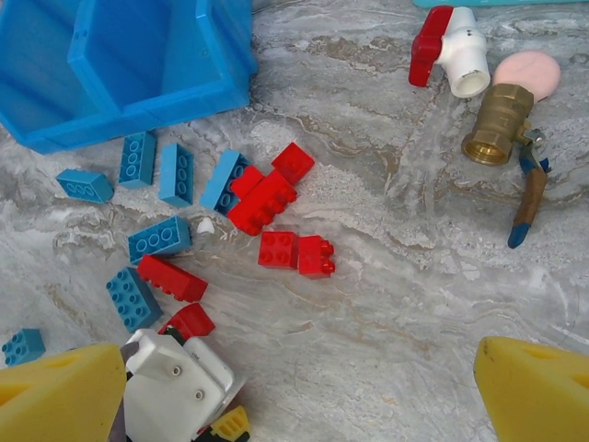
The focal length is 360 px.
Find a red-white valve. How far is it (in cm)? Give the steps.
Pixel: (448, 41)
Endpoints: (412, 46), (485, 55)
Size in the image = √((485 − 412)² + (55 − 46)²) = 74 px
Physical size ≈ 6.1 cm
Depth = focal length × physical size / size in the image = 360 × 6.1 / 74 = 29.7 cm
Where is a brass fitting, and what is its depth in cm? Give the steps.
Pixel: (502, 124)
Endpoints: (477, 114), (524, 136)
Size in the image = √((524 − 477)² + (136 − 114)²) = 52 px
Physical size ≈ 4.0 cm
Depth = focal length × physical size / size in the image = 360 × 4.0 / 52 = 27.7 cm
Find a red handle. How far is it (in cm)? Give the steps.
Pixel: (426, 50)
Endpoints: (413, 40), (441, 48)
Size in the image = √((441 − 413)² + (48 − 40)²) = 29 px
Physical size ≈ 2.5 cm
Depth = focal length × physical size / size in the image = 360 × 2.5 / 29 = 31.0 cm
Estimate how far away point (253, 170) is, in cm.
34.5
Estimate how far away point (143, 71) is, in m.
0.433
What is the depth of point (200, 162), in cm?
41.1
